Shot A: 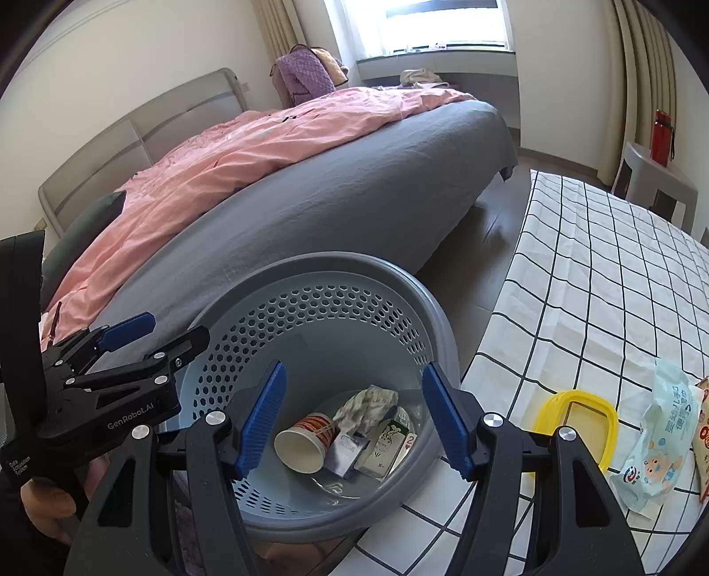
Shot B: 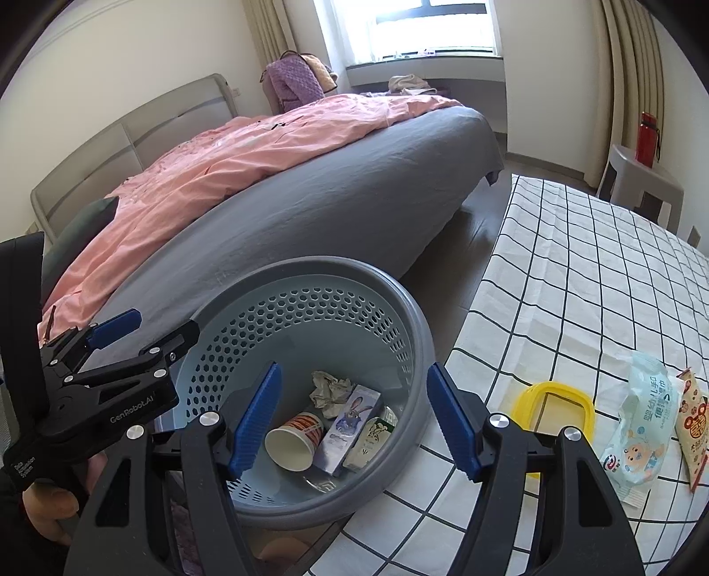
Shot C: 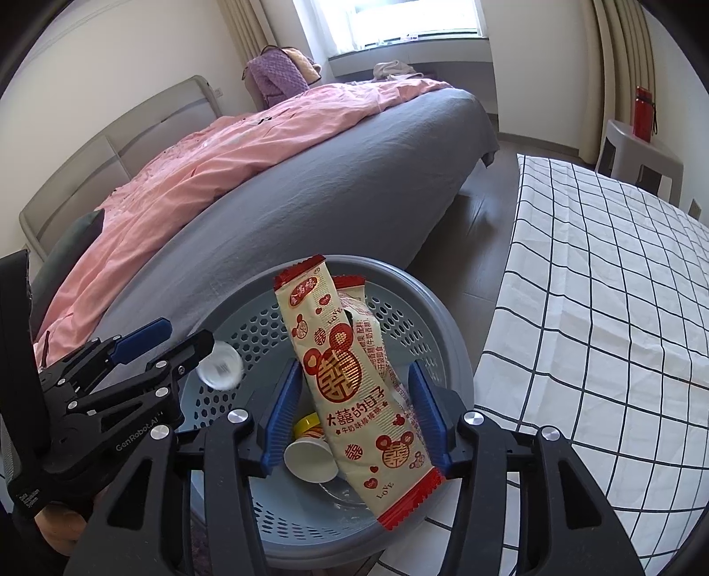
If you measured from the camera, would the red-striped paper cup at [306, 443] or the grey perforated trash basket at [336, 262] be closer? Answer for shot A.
the grey perforated trash basket
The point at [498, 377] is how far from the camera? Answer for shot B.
17.7 centimeters
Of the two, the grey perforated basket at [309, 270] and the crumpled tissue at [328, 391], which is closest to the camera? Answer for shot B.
the grey perforated basket
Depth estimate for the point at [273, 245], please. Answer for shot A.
34.6 centimeters
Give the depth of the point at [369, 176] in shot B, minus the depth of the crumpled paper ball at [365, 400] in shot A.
7.4 centimeters
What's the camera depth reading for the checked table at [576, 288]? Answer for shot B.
21.2 centimeters
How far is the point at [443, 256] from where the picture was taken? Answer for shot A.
95.6 centimeters
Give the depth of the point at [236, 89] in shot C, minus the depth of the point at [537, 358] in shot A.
159.7 centimeters
